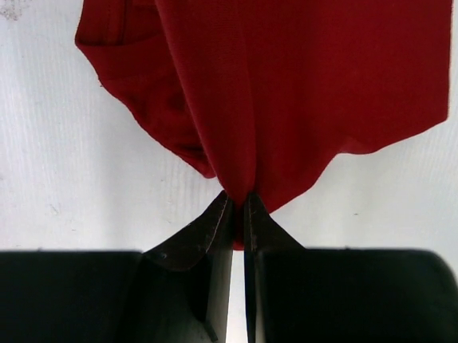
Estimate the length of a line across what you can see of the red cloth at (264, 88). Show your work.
Actual size ≈ 23.7 cm
Opposite edges: (106, 88), (448, 88)
Apparent size = 448 − 106 = 342 px
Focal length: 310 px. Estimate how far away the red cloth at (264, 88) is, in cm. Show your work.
Depth = focal length × actual size ÷ apparent size = 310 × 23.7 ÷ 342 = 21.5 cm
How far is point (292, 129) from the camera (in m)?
0.217
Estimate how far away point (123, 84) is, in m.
0.197
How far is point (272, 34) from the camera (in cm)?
19.8
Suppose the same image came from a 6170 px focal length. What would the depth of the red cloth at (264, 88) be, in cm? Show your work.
Depth = focal length × actual size ÷ apparent size = 6170 × 23.7 ÷ 342 = 427.6 cm
